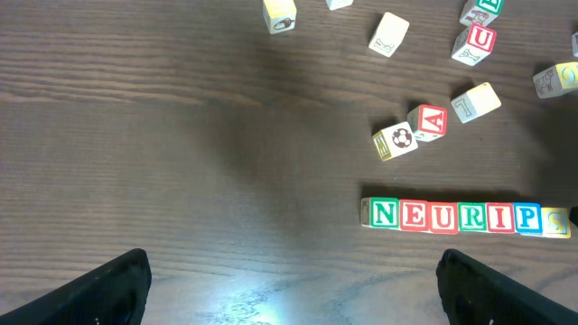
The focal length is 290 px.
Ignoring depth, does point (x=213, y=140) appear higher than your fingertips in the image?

yes

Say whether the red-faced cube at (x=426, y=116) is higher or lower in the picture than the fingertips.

higher

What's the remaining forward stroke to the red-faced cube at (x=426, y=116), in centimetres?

22.5

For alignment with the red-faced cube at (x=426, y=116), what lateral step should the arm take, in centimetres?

right: 14.1

